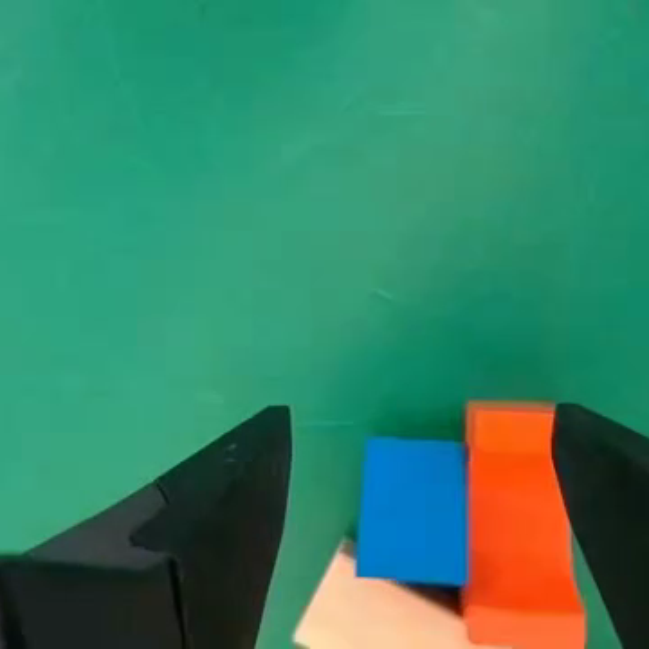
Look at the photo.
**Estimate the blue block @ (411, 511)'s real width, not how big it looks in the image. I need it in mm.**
29

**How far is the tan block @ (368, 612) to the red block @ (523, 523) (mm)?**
50

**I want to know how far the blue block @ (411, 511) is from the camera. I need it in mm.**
157

